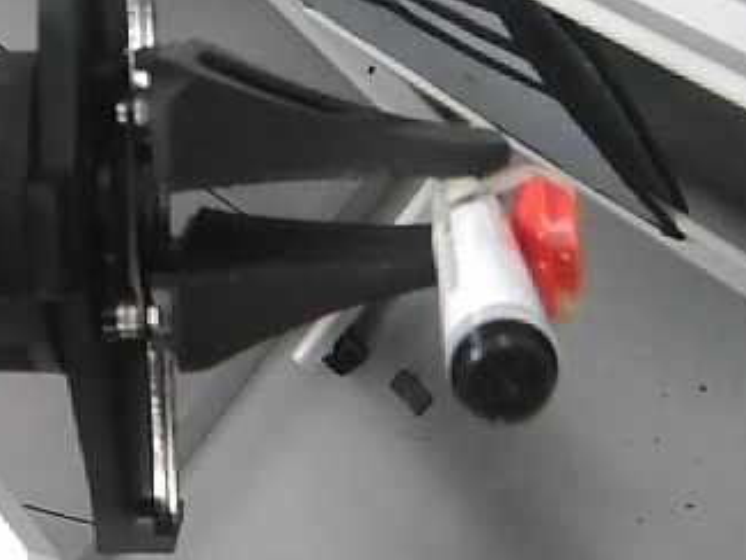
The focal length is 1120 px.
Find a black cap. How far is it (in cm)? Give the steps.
Location: (503, 363)
Opposite edges: (451, 370), (556, 370)
Size in pixels = 556 − 451 = 105 px
Physical size ≈ 1.4 cm
Distance = focal length × physical size / size in pixels = 1120 × 1.4 / 105 = 14.9 cm
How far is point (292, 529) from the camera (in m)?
1.366
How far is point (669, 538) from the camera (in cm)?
111.3
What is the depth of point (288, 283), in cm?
23.8
